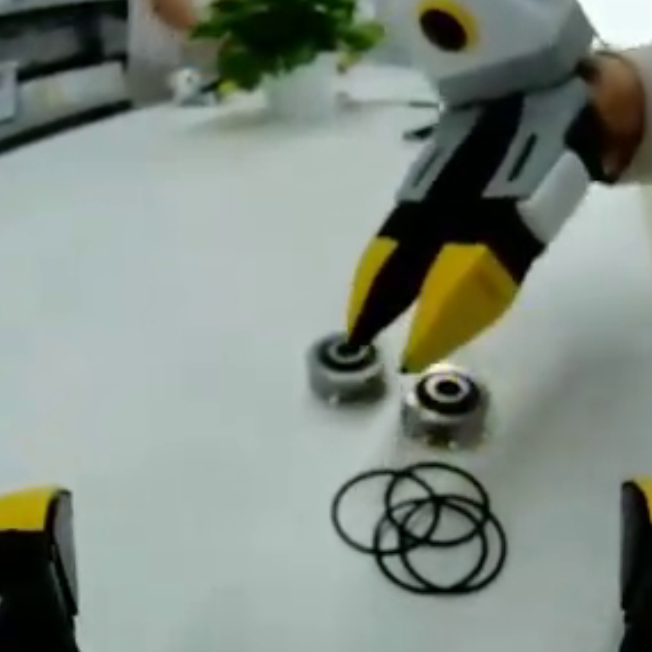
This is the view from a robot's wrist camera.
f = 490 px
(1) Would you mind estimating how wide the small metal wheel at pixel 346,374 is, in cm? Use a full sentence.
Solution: The estimated width of the small metal wheel at pixel 346,374 is 3.6 cm.
